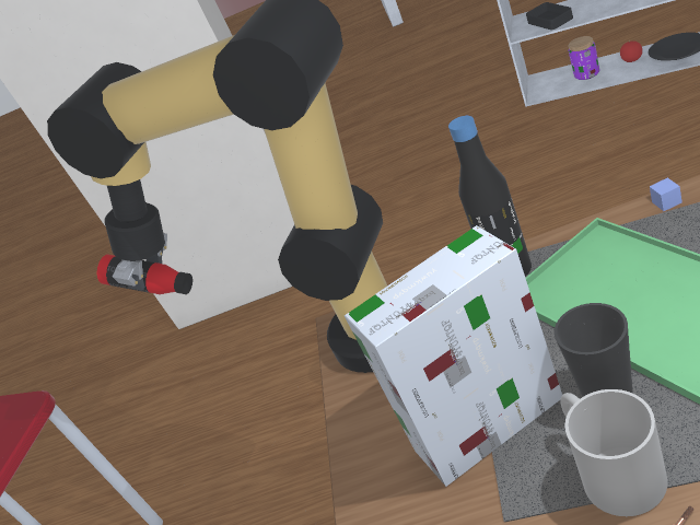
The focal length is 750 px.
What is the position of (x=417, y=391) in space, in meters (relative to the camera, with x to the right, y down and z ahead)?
(0.063, 0.121, 0.699)

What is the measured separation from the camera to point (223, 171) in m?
2.052

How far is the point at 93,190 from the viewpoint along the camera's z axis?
204.7cm

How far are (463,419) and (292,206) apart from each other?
0.973ft

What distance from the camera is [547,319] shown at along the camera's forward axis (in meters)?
0.891

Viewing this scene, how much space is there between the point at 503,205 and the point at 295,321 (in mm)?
1322

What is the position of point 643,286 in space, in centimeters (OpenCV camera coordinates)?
(34.8, 2.8, 88.0)

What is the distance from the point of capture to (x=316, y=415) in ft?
6.036

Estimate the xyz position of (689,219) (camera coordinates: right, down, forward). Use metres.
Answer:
(0.430, -0.055, 0.942)

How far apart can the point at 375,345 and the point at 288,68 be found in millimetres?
266

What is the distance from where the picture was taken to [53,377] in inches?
95.05

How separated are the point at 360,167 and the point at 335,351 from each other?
182.1 centimetres

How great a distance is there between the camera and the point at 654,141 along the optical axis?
2.175m

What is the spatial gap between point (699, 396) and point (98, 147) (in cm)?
70.2

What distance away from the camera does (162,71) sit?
0.802m

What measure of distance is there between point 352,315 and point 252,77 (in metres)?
0.245

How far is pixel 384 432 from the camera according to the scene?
0.865 metres

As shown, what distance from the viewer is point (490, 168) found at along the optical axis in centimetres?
89.2
